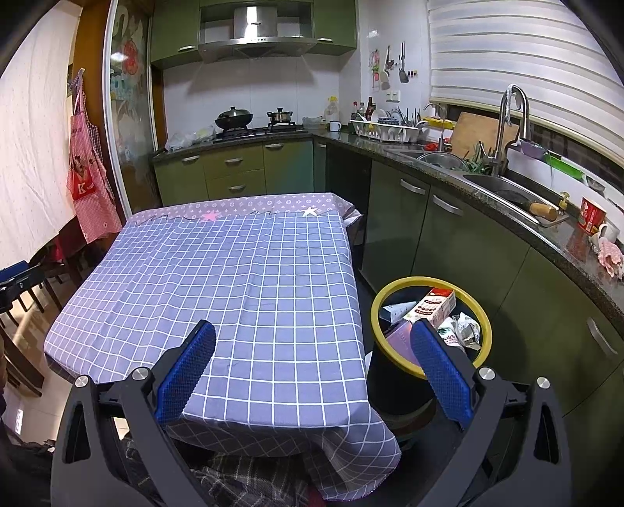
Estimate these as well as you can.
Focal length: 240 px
Question: How far is the purple box located at (400,337) from the carton located at (437,302)? Answer in millimeters. Return JSON.
Answer: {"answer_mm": 112}

Question: How far is the spot at pixel (443,83) from the spot at pixel (331,75)? Answer in millimeters. Return JSON.
Answer: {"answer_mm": 1271}

Question: How far is the spot at pixel (176,265) from the spot at pixel (286,345)? Answer in millimeters. Return JSON.
Answer: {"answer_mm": 287}

Question: How far is the spot at pixel (371,234) from the spot at pixel (141,183)? Answer in millimeters. Return JSON.
Answer: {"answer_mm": 1497}

Question: Depth order question: does the purple box located at (400,337) come after the spot at pixel (141,183) going away from the camera? Return JSON.
Answer: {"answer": false}

Question: what depth is the carton located at (437,302) at
Answer in millimeters. Return JSON.
Answer: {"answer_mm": 388}

Question: Tell me the distance between the camera and the spot at pixel (331,75). Answer in millimeters. Return JSON.
Answer: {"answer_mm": 1881}

